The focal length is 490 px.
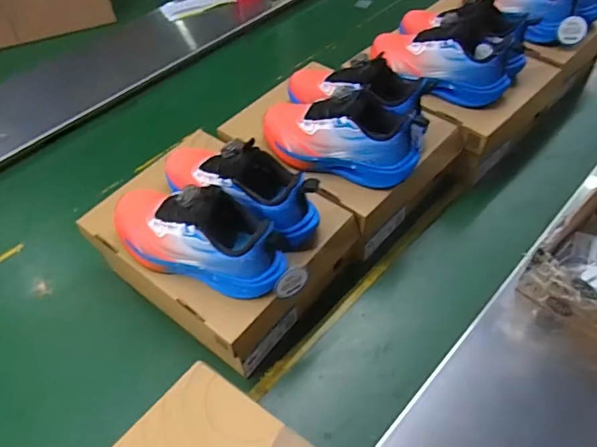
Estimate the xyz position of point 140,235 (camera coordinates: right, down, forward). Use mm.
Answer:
(-190, 14, 590)

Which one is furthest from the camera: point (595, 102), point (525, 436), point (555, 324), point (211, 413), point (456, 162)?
point (595, 102)

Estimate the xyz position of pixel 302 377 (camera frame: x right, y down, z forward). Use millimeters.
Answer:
(6, 204, 647)

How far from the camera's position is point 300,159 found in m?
0.701

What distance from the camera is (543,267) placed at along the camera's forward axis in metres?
0.600

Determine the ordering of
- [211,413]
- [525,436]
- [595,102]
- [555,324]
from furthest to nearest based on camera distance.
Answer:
[595,102], [555,324], [525,436], [211,413]

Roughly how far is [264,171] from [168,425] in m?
0.318

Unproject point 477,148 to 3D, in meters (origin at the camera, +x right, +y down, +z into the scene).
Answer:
(0.279, -0.117, 0.765)

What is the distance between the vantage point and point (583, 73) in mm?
1004

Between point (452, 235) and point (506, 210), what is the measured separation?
3.89 inches

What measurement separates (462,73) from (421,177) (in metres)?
0.169

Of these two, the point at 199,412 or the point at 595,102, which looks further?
the point at 595,102

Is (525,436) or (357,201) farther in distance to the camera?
(357,201)

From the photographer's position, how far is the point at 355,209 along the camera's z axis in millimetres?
672

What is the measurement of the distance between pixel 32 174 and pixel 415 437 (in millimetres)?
813

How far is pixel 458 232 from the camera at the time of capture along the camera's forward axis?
77.8 centimetres

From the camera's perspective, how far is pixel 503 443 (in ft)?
1.827

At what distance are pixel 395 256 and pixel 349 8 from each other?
793 millimetres

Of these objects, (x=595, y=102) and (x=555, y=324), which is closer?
(x=555, y=324)

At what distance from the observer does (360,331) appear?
0.677 metres

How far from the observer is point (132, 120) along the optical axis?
3.414 ft

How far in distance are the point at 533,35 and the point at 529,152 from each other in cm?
20.8

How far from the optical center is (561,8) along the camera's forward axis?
84.9 centimetres
